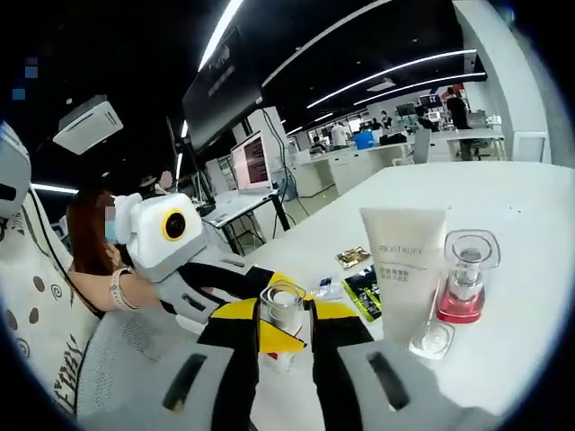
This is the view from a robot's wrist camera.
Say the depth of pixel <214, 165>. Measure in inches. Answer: Depth: 216.0 inches.
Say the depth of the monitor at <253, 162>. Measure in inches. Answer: Depth: 29.4 inches.
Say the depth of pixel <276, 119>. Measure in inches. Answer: Depth: 177.1 inches.
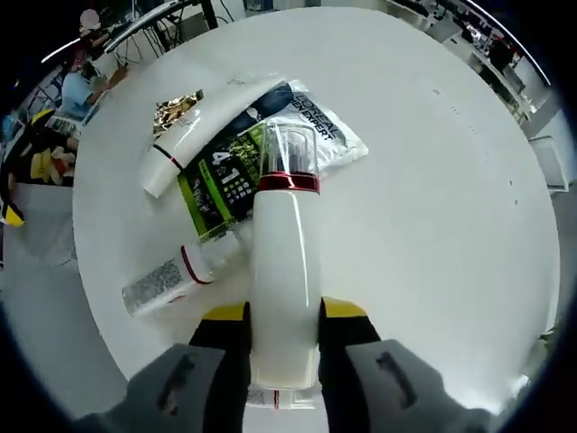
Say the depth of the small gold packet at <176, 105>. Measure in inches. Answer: Depth: 6.7 inches.
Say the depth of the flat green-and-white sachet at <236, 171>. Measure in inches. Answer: Depth: 5.8 inches.
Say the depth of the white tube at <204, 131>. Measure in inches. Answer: Depth: 5.6 inches.
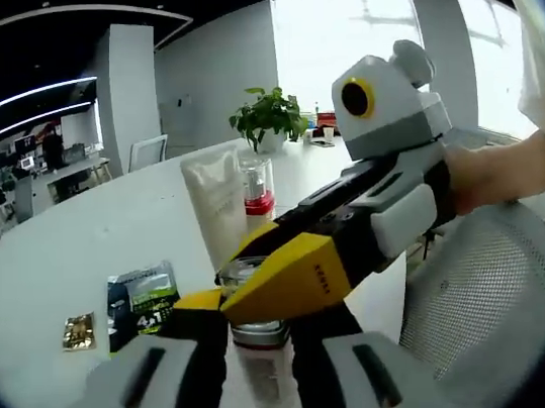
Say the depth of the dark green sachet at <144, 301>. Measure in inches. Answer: Depth: 9.1 inches.
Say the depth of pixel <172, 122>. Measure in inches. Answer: Depth: 125.4 inches.
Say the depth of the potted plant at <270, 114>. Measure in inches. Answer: Depth: 36.0 inches.
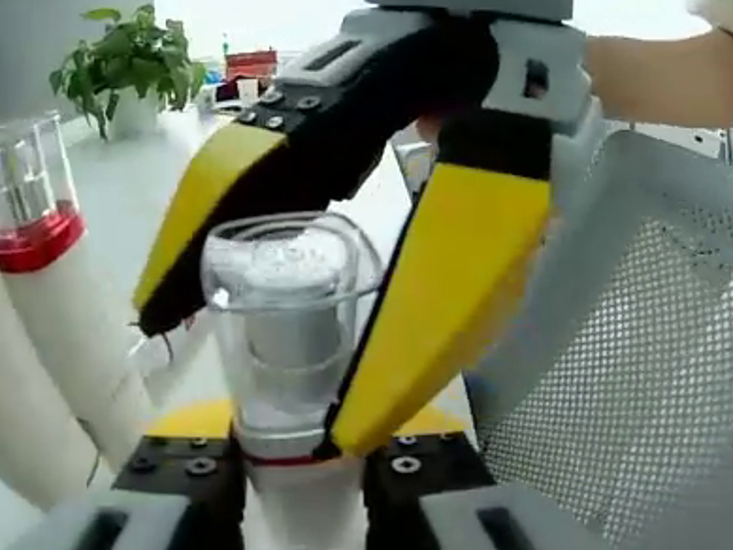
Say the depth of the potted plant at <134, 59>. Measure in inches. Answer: Depth: 25.7 inches.
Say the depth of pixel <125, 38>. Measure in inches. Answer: Depth: 25.1 inches.
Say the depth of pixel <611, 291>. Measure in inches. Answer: Depth: 6.7 inches.
